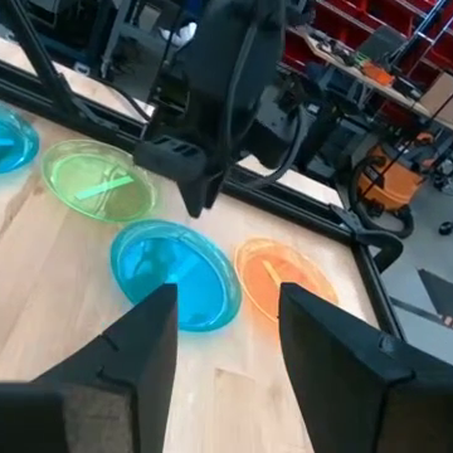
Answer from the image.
Centering the tool tip on the blue plate at [164, 253] calls for a sideways translation of 1.5 inches left.
Looking down the gripper's axis, the fingertips are behind the blue plate at [164, 253] by 13.4 inches.
